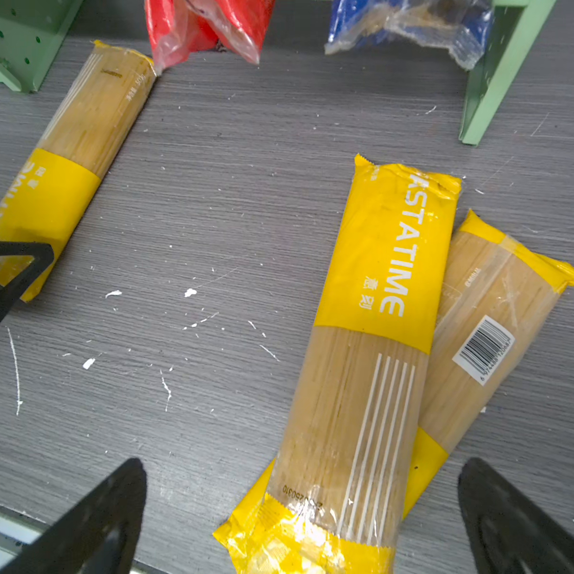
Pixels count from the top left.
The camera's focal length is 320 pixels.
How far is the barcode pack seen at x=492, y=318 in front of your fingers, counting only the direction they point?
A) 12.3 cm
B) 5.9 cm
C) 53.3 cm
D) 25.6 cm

A) 12.3 cm

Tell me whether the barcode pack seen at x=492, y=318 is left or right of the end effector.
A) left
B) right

B) right

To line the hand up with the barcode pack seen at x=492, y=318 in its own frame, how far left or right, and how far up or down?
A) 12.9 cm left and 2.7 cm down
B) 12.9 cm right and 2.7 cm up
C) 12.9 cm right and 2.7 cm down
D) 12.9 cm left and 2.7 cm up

C) 12.9 cm right and 2.7 cm down

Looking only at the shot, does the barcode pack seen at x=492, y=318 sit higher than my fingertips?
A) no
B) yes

B) yes

